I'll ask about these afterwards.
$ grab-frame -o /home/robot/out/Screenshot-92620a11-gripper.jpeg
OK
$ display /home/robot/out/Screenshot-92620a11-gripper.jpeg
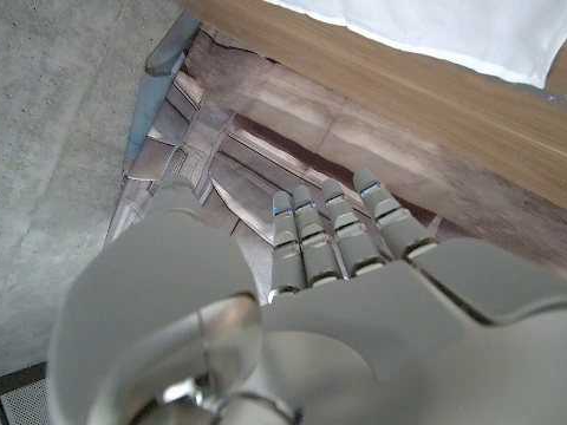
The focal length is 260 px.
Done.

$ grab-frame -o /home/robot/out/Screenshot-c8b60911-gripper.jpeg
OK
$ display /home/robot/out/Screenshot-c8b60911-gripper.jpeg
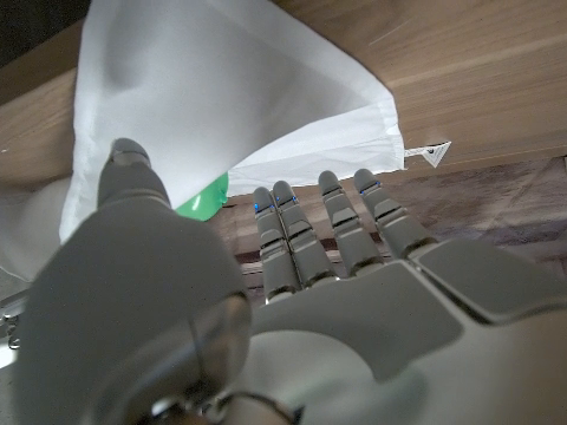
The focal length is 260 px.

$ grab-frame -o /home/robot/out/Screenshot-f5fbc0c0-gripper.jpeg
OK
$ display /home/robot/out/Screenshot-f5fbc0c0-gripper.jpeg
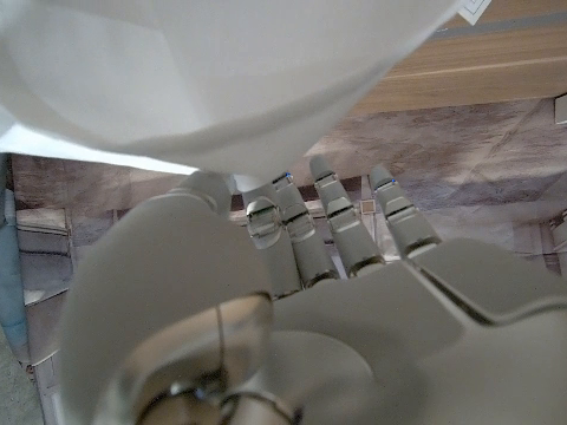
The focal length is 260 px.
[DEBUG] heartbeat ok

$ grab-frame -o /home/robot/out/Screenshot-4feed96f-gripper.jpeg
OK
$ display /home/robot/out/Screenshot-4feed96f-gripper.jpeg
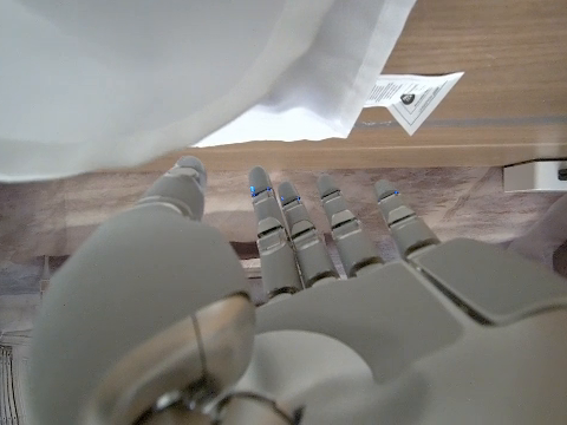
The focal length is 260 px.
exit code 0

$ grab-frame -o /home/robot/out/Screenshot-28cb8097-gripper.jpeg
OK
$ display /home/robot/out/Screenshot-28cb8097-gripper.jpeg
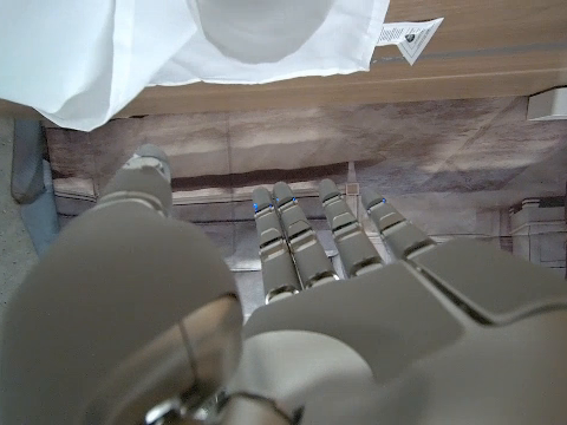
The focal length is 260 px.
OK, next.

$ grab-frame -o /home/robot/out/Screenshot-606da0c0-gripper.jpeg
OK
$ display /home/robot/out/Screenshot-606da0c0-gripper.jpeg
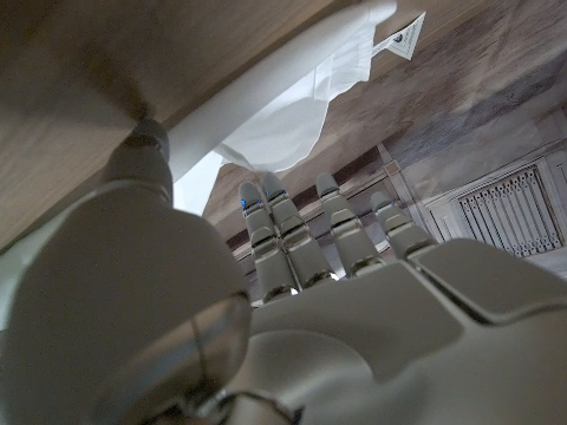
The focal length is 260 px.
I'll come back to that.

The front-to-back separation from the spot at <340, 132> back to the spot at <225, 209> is 138 mm.
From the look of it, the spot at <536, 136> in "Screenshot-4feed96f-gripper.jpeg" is 310 mm from the camera.
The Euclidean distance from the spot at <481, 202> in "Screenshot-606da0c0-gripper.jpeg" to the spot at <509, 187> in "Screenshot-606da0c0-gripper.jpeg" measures 54 mm.
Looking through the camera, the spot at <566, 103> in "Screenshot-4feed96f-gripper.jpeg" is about 217 mm away.
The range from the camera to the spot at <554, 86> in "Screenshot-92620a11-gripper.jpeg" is 274 mm.
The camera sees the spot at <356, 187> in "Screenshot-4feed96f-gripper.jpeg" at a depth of 524 mm.
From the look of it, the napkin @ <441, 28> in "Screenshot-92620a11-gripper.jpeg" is 294 mm from the camera.
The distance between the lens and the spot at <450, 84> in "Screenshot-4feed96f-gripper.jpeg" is 176 mm.
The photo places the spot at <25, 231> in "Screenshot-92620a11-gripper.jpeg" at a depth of 873 mm.
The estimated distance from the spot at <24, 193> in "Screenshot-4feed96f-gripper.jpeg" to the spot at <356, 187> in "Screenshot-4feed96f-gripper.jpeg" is 737 mm.
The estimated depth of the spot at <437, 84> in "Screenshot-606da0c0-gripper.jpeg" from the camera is 559 mm.
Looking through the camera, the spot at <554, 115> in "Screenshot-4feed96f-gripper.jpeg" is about 243 mm away.
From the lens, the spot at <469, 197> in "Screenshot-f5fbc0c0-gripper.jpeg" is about 506 mm away.
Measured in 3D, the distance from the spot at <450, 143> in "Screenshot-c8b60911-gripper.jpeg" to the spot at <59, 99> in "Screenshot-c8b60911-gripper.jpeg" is 438 mm.
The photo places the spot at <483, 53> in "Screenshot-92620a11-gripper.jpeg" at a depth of 285 mm.
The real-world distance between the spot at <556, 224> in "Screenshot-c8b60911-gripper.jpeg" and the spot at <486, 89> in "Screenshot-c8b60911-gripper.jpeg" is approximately 628 mm.
